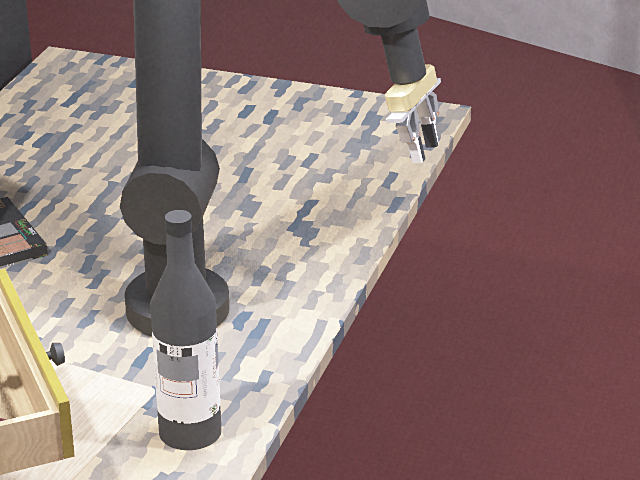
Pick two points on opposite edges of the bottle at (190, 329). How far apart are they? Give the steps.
Real size: about 7.4 cm
Edges: (152, 331), (216, 328)
Size in pixels = sqrt((216 - 152)^2 + (331 - 328)^2) = 64 px
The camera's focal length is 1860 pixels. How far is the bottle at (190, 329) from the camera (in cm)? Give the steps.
Distance = focal length * real size / size in pixels = 1860 * 7.4 / 64 = 215.1 cm
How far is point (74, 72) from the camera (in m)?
3.10
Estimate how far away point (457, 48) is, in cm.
529.2
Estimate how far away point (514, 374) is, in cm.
391.1
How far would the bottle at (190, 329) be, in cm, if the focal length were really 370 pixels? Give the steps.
Distance = focal length * real size / size in pixels = 370 * 7.4 / 64 = 42.8 cm
